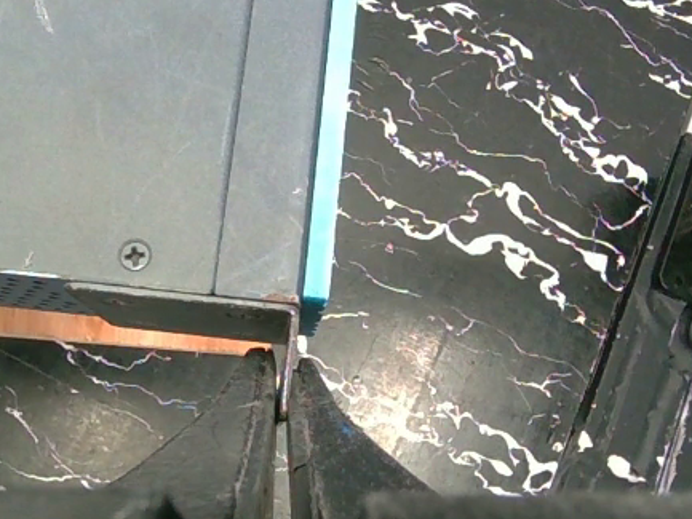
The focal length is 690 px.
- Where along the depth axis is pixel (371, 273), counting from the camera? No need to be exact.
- Around 18 inches.
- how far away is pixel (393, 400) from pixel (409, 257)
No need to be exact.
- It's about 4 inches.
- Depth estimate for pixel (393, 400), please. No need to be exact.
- The depth is 18 inches.
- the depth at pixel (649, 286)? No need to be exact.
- Roughly 20 inches.
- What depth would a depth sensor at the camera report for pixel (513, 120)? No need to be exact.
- Estimated at 21 inches.
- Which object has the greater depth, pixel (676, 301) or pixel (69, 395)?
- Pixel (676, 301), it's more distant.
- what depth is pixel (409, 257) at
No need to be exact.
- Approximately 19 inches.
